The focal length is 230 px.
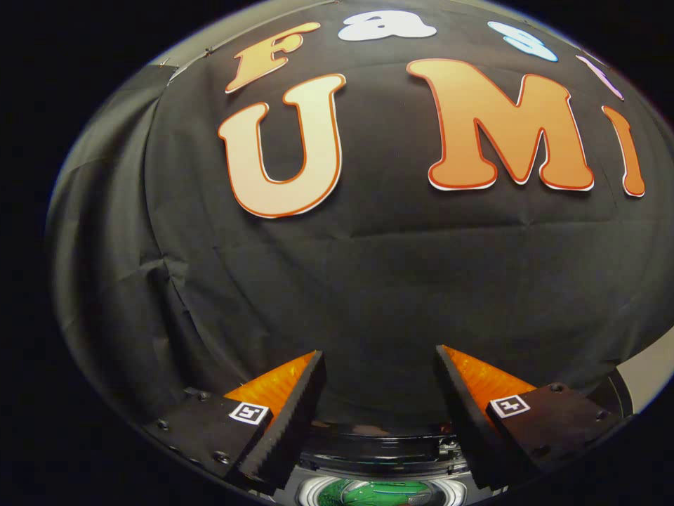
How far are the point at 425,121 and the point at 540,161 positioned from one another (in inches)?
9.08

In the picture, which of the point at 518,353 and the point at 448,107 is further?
the point at 518,353

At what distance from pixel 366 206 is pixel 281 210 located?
0.169 metres

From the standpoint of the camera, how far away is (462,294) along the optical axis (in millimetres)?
372

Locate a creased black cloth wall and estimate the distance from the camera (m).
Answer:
(378, 267), 0.404 m

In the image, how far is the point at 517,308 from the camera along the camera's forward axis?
345mm

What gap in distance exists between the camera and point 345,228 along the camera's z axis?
0.398 meters

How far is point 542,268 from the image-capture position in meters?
0.304

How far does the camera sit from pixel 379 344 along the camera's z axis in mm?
467

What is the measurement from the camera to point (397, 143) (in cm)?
32.0

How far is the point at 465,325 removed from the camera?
0.390 meters

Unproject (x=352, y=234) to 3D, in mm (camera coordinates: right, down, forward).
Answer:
(27, -38, 397)

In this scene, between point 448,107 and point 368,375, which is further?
point 368,375

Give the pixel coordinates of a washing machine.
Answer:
[378, 450]

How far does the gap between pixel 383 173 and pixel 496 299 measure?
13.73 inches

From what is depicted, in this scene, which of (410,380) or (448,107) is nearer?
(448,107)

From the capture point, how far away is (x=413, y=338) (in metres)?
0.435

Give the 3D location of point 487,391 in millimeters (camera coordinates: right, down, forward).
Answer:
(65, 75, 67)

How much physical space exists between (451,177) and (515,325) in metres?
0.388
